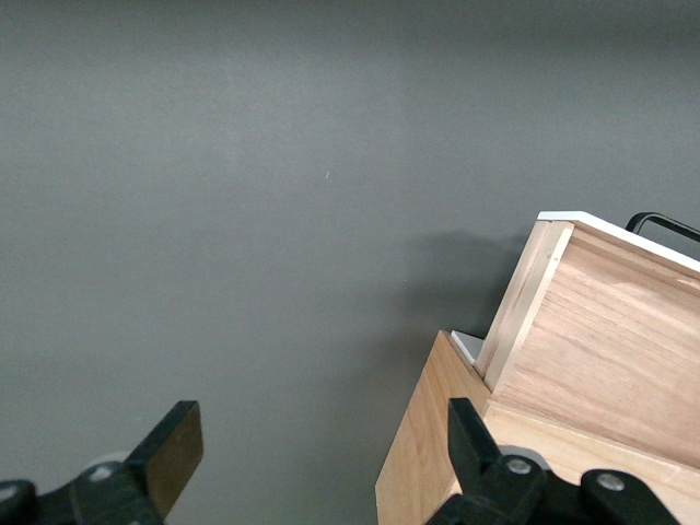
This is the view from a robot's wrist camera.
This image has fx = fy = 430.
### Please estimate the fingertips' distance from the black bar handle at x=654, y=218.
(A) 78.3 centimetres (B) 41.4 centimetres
B

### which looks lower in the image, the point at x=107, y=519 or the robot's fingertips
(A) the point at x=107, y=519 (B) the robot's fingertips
A

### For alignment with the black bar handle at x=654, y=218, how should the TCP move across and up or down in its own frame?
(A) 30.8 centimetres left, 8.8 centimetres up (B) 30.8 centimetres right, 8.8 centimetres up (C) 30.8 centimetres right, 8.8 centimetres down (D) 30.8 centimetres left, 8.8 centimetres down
B

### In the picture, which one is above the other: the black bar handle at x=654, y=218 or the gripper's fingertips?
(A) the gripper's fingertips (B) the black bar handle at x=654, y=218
B

